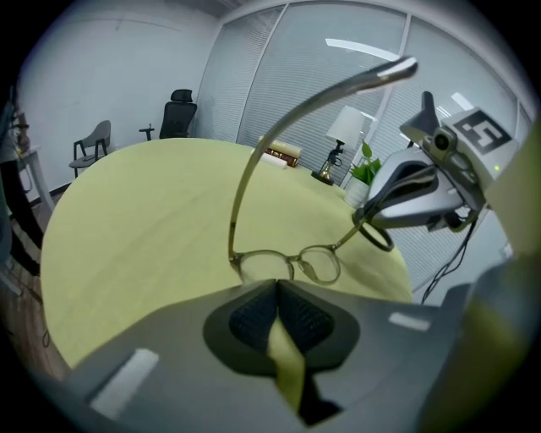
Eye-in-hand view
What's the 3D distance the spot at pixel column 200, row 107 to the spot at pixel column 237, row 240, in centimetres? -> The distance is about 220.2 centimetres.
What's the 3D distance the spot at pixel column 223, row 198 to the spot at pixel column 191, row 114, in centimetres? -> The distance is about 198.6 centimetres.
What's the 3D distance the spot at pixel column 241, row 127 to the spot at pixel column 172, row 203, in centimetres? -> The distance is about 129.9 centimetres.
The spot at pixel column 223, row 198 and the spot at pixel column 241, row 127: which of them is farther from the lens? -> The spot at pixel column 241, row 127 is farther.
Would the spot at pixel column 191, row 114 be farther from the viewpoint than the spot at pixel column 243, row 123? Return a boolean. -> true
